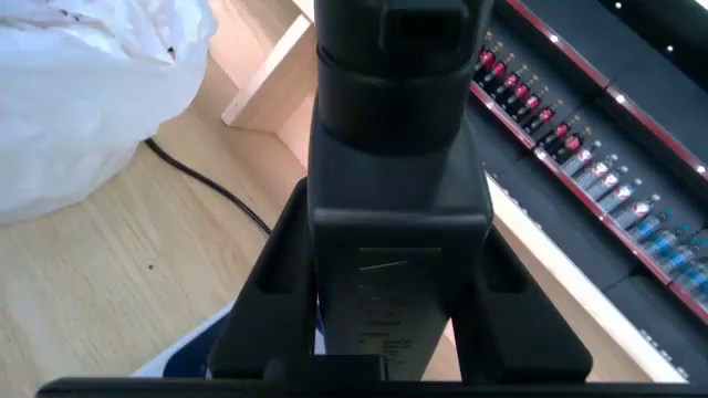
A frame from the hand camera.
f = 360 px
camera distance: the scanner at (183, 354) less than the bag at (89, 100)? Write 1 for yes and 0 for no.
1
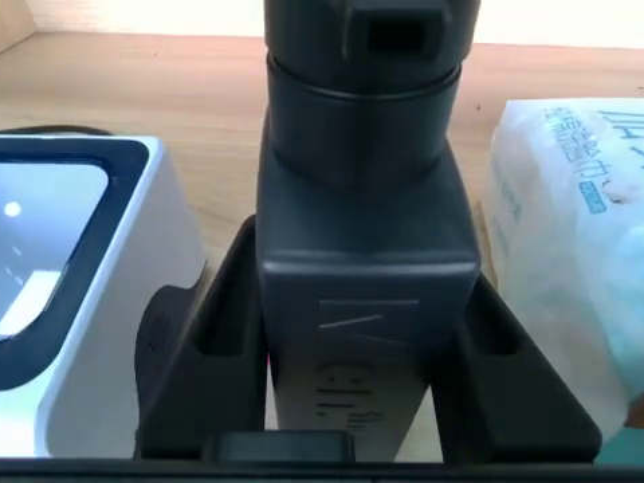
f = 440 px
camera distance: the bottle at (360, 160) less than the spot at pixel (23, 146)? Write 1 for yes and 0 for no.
1
